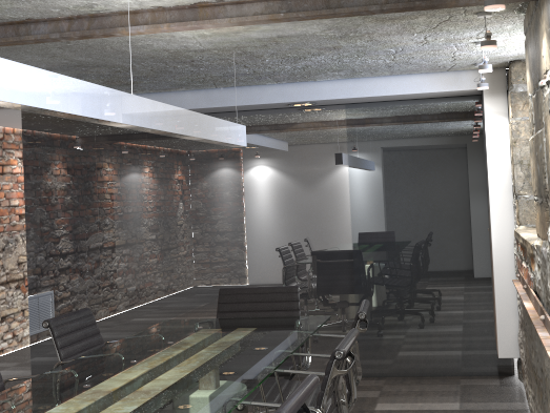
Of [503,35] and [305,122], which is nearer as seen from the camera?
[503,35]

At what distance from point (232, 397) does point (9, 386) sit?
453 centimetres

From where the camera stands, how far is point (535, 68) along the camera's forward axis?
376cm

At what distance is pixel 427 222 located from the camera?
6761mm

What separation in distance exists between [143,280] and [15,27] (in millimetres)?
3526

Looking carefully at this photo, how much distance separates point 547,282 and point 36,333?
480 cm

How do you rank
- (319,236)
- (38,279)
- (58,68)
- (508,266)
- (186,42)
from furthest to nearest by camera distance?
(38,279), (319,236), (508,266), (58,68), (186,42)

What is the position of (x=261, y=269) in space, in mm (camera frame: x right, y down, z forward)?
(-102, 472, 7045)

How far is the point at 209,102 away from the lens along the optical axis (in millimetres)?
6676

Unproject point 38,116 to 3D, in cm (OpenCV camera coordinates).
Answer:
(-188, -72, 739)

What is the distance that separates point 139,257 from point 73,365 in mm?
3444

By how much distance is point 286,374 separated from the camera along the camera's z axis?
189 inches

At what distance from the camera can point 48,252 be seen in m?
7.39

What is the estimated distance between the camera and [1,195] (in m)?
7.06

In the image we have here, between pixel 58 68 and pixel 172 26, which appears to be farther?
pixel 58 68

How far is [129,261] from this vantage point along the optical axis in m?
7.26

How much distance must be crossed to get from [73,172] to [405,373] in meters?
2.98

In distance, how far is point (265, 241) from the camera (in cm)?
703

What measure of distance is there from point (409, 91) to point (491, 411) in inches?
85.9

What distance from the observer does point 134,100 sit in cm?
334

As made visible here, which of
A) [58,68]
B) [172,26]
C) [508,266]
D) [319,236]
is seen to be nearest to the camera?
[172,26]

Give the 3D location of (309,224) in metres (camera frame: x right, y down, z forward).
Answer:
(0.26, 0.13, 6.96)

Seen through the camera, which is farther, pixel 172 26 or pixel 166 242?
pixel 166 242
